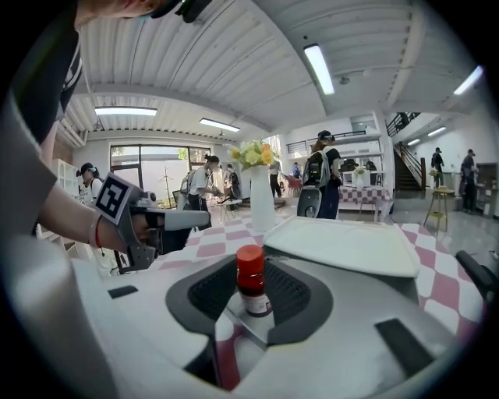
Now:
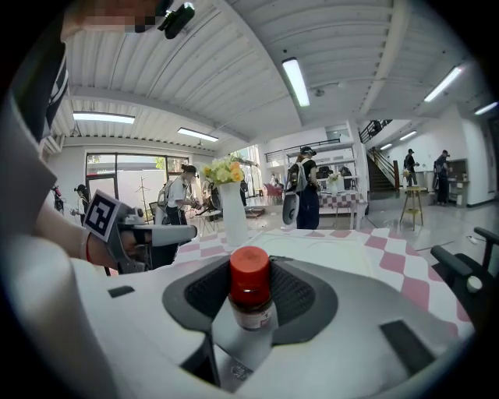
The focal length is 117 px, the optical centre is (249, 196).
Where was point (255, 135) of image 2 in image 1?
[277, 125]
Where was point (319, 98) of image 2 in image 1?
[344, 86]
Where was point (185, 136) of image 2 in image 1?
[206, 127]
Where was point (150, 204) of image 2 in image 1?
[174, 192]
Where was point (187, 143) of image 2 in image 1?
[209, 134]
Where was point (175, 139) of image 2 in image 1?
[196, 130]
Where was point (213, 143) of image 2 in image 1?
[234, 134]
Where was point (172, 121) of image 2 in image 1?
[194, 112]
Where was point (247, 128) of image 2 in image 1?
[269, 117]
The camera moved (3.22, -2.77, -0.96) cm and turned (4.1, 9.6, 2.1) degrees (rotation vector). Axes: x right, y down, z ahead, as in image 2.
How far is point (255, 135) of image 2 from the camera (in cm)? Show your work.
Same point in image 1: (277, 125)
Lens distortion: too large to triangulate
Depth ~ 400.7 cm
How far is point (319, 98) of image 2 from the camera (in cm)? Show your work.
Same point in image 1: (344, 86)
Lens distortion: too large to triangulate
Depth ~ 202.3 cm
